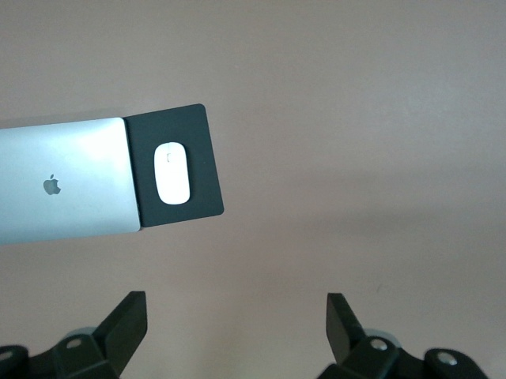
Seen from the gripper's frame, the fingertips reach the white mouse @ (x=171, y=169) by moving one hundred forty-three millimetres to the left, seventy millimetres up and three hundred ninety-eight millimetres forward.
